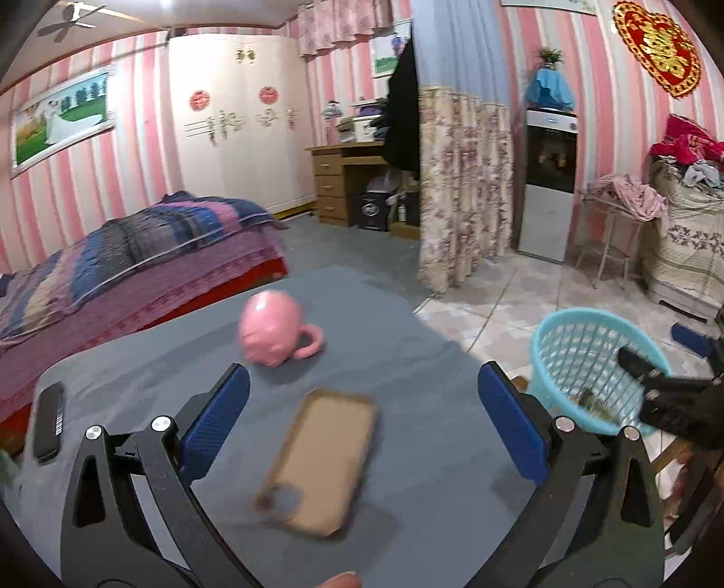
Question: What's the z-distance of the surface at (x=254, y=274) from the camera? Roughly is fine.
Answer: That's 1.27 metres.

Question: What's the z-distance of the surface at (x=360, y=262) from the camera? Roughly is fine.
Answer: That's 1.77 metres.

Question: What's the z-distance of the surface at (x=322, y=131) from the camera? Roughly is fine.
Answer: That's 2.73 metres.

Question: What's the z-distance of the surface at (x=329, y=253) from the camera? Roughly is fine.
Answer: That's 1.95 metres.

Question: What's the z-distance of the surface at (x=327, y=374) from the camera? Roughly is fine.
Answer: That's 0.31 metres.

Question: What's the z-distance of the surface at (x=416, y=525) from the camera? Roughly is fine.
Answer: That's 0.16 metres.

